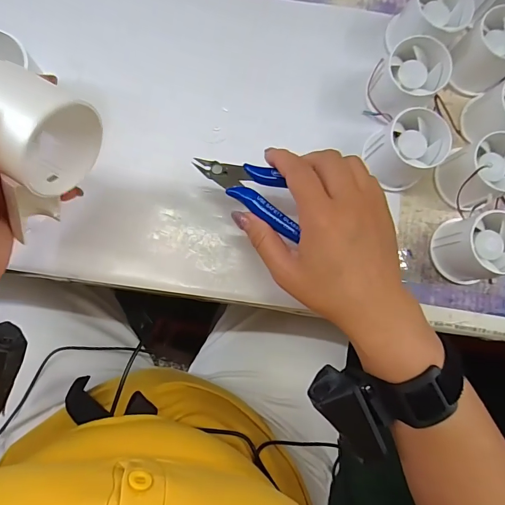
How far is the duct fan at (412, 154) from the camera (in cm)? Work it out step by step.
Endpoints: (373, 175), (443, 119)
Actual span ≈ 7.8 cm
Span in the image = √((443 − 373)² + (175 − 119)²) = 90 px
Focal length ≈ 370 px
Distance from the camera = focal length × actual span / span in the image = 370 × 7.8 / 90 = 32.1 cm
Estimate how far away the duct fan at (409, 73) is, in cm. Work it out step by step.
Endpoints: (440, 41), (383, 118)
Actual span ≈ 8.3 cm
Span in the image = √((440 − 383)² + (118 − 41)²) = 96 px
Distance from the camera = focal length × actual span / span in the image = 370 × 8.3 / 96 = 32.0 cm
